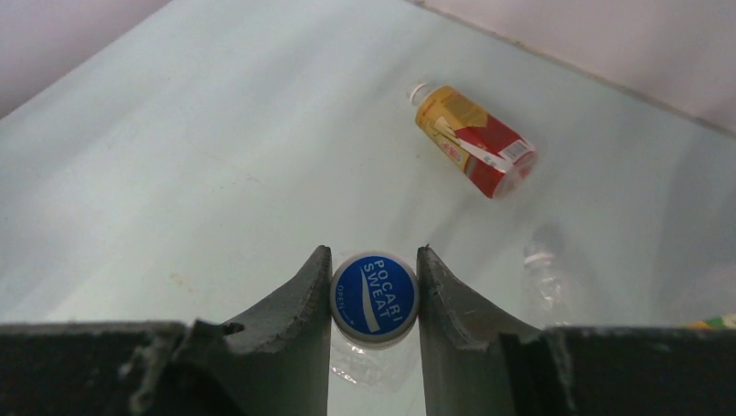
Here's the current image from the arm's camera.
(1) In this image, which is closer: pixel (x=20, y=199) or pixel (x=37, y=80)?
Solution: Pixel (x=20, y=199).
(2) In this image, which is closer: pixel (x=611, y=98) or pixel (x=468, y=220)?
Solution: Pixel (x=468, y=220).
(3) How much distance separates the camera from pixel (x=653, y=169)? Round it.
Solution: 0.47 meters.
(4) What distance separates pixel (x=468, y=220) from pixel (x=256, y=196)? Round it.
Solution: 0.26 meters.
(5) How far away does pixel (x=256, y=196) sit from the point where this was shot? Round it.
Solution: 0.48 meters.
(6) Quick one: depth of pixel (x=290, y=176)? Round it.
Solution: 0.49 meters.
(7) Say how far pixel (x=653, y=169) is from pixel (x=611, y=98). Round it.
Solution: 0.12 meters.
